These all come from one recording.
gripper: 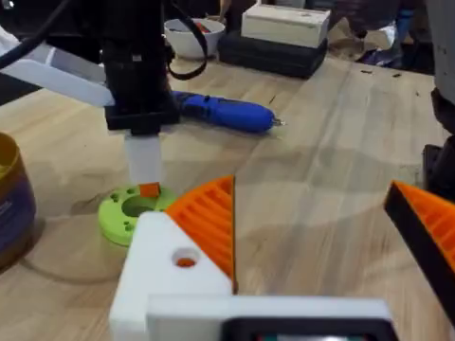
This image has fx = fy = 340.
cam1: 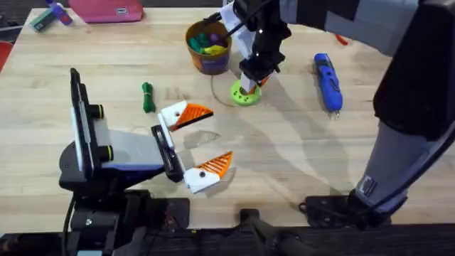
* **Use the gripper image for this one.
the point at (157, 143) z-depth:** 33 centimeters
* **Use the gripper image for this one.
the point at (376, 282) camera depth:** 34 centimeters
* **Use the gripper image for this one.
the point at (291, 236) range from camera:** 39 centimeters
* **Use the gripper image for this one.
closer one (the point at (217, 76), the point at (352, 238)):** the point at (352, 238)
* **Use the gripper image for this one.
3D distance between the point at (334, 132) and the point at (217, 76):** 31 centimeters
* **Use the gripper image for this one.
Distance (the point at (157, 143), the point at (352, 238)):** 24 centimeters
